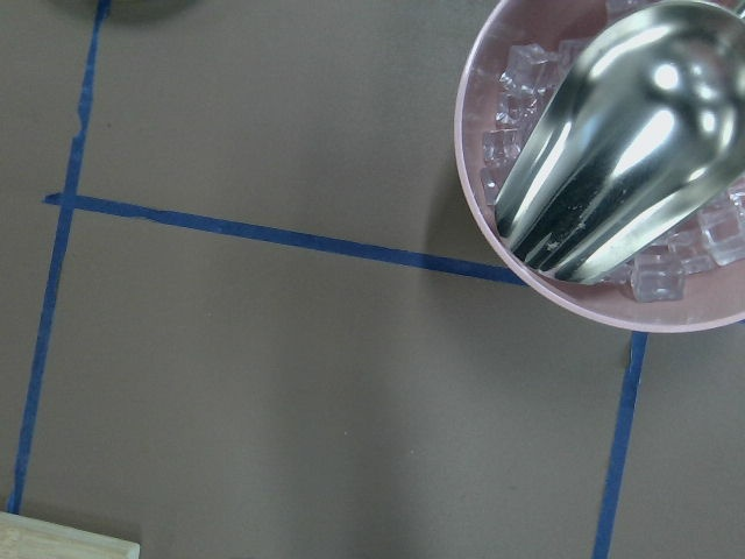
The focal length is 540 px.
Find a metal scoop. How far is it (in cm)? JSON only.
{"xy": [637, 140], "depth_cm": 27.7}
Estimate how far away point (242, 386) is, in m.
0.37
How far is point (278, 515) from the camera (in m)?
0.37
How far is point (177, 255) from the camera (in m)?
0.38
